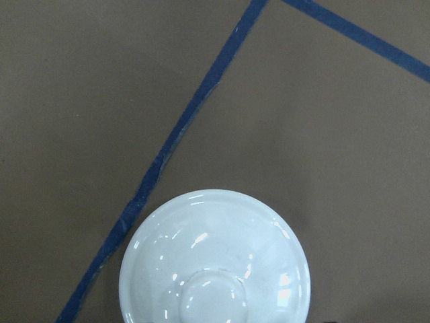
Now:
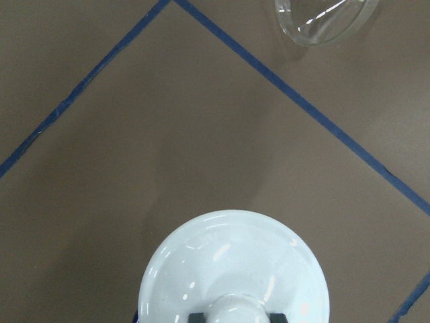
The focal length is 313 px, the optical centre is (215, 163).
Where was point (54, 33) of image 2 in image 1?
[88, 92]
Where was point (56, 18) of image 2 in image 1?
[87, 65]
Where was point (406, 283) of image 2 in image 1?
out of view
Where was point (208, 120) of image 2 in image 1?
[379, 191]
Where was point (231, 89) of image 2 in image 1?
[404, 130]
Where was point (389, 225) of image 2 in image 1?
out of view
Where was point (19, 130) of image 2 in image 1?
[65, 268]
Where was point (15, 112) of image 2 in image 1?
[52, 237]
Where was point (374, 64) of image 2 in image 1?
out of view
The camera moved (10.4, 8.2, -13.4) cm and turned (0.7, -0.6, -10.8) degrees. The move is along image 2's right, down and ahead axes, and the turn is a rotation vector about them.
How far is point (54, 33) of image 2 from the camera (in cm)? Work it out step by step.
Same point in image 1: (88, 92)
Lens distortion: small
Without the rotation = (88, 92) rotated by (-0.7, 0.6, 10.8) degrees = (107, 74)
Parallax in x = 107 - 54 = 53 px
Pixels from centre = 107 - 215 = -108 px
Depth = (focal length * move right - pixels from centre * move ahead) / parallax = (313 * 10.4 - (-108) * (-13.4)) / 53 = (3255.2 - 1447.2) / 53 = 1808 / 53 = 34.1 cm
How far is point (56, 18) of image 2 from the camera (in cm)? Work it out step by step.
Same point in image 1: (87, 65)
Lens distortion: small
Without the rotation = (87, 65) rotated by (-0.7, 0.6, 10.8) degrees = (111, 48)
Parallax in x = 111 - 56 = 55 px
Pixels from centre = 111 - 215 = -104 px
Depth = (focal length * move right - pixels from centre * move ahead) / parallax = (313 * 10.4 - (-104) * (-13.4)) / 55 = (3255.2 - 1393.6) / 55 = 1861.6 / 55 = 33.8 cm
